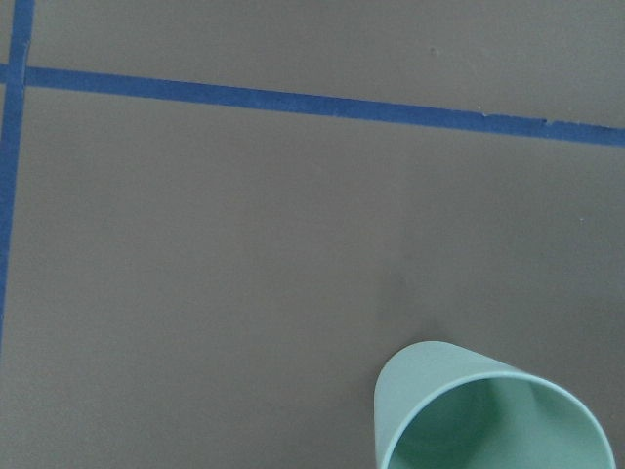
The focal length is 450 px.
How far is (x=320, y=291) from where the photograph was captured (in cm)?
22.9

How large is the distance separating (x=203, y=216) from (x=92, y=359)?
92mm

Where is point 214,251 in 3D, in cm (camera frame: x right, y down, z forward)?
(-4.9, 0.8, 22.8)

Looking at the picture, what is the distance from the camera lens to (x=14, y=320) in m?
0.229

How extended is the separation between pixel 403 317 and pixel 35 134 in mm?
206

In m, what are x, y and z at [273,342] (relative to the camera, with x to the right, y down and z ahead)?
(-0.019, 0.054, 0.229)

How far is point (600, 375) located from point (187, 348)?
0.687ft

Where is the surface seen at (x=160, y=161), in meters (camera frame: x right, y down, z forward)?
(-0.076, -0.037, 0.227)

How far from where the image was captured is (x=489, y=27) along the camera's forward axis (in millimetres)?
225

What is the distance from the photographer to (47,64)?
0.225 meters

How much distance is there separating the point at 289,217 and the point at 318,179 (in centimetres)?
2.4

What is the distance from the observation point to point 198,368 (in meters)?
0.230

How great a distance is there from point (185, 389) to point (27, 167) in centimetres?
13.7

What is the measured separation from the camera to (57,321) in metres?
0.229

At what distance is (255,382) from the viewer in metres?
0.230

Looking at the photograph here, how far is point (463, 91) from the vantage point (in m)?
0.226

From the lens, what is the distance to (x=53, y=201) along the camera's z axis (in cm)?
22.7

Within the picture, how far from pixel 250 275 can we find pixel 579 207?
0.169 m
